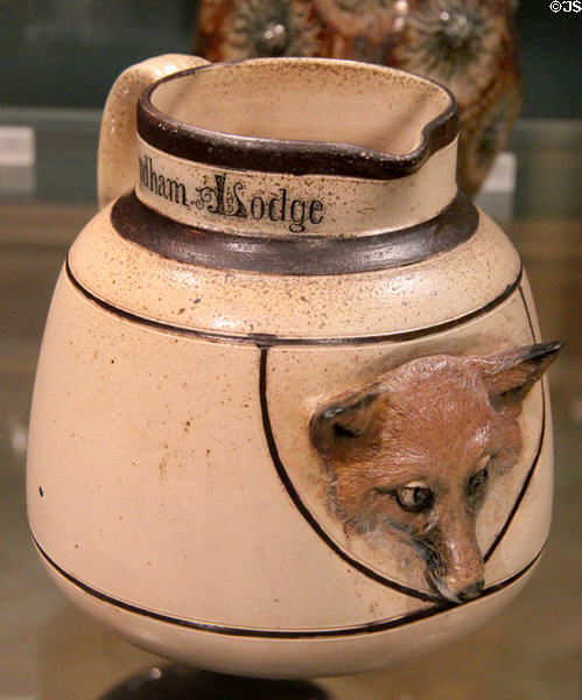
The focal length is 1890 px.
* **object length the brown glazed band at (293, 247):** 10.5 cm
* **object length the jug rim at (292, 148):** 9.2 cm
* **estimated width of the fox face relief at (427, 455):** 6.5 cm
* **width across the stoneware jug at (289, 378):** 15.4 cm
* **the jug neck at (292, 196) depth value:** 55.5 cm
